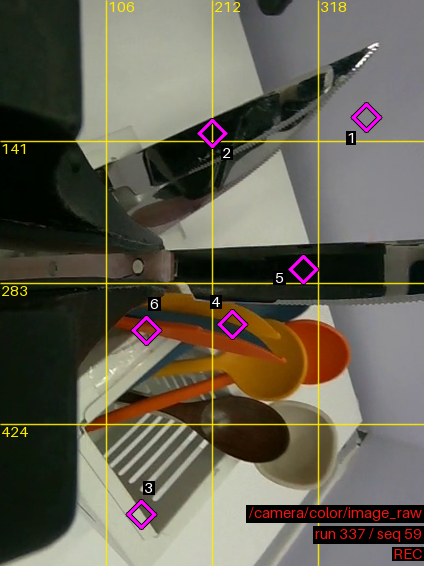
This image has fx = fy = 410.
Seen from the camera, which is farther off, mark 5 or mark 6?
mark 6
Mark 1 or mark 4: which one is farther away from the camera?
mark 1
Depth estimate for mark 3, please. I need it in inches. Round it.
8
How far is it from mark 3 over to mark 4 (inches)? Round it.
4
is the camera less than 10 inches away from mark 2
Yes.
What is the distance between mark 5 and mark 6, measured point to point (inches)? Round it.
4
